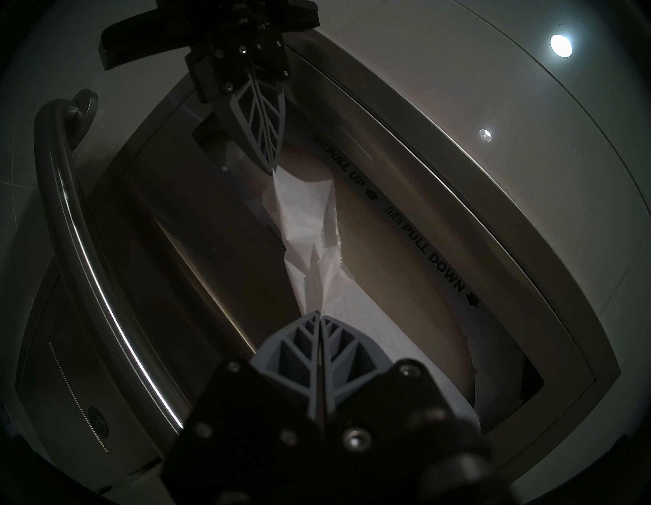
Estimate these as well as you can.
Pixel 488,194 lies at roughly 14.9 cm from the camera.
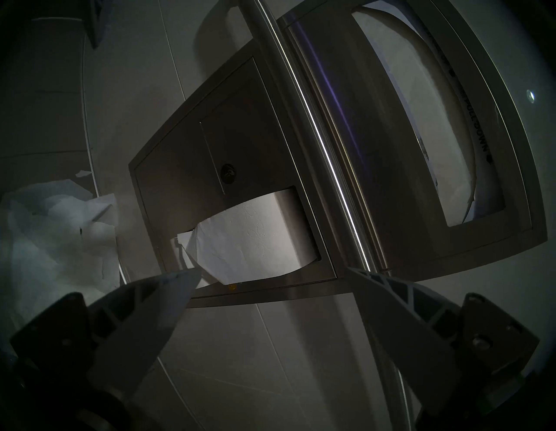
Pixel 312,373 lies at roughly 38.5 cm from the camera.
